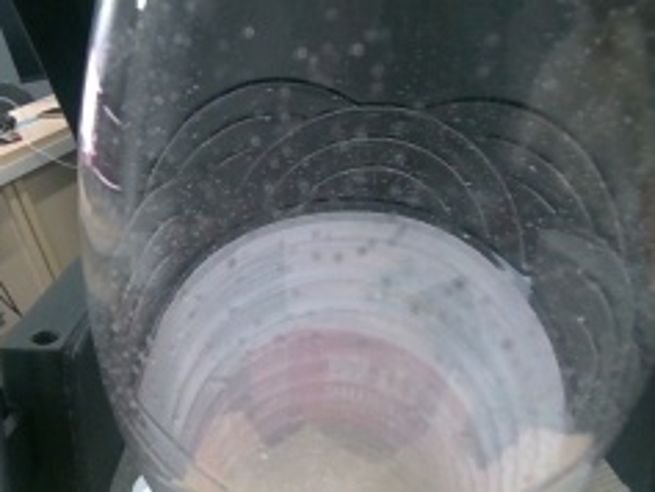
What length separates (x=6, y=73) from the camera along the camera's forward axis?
351.5cm

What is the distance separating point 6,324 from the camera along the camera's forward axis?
147.9 centimetres

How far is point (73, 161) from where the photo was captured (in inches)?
62.47

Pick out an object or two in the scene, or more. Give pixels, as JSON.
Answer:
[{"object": "bottle", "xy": [385, 239]}]

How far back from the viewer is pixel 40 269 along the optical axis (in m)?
1.539
